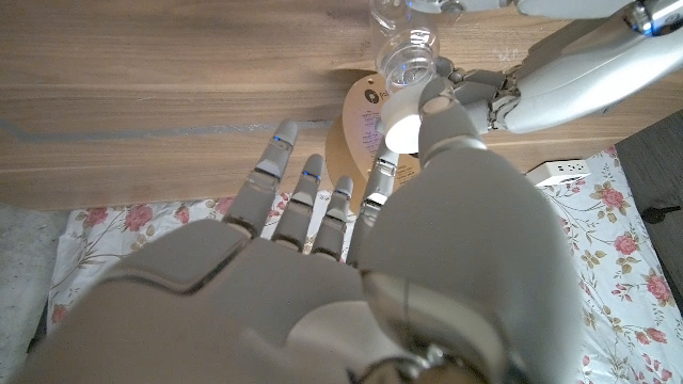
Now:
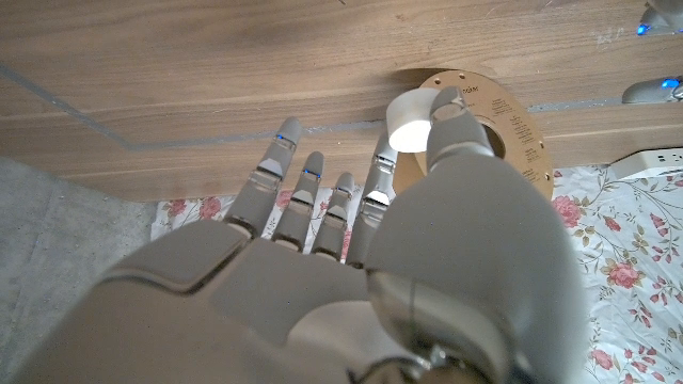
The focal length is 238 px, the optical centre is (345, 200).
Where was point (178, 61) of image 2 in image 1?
[87, 34]
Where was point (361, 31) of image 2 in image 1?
[294, 24]
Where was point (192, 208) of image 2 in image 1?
[116, 217]
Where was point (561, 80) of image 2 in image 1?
hidden
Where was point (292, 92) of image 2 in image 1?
[228, 83]
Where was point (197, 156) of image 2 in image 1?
[120, 152]
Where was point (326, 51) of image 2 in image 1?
[260, 42]
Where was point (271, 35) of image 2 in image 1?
[199, 17]
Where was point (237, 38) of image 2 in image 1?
[159, 16]
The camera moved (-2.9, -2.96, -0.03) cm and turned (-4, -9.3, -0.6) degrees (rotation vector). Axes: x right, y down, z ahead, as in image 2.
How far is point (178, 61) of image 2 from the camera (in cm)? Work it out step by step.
Match in image 1: (87, 34)
Lens distortion: small, but non-square pixels can throw off triangulation
Depth by eye ≈ 26.8 cm
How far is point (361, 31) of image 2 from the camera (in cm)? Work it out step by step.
Match in image 1: (294, 24)
Lens distortion: small, but non-square pixels can throw off triangulation
Depth by eye ≈ 25.3 cm
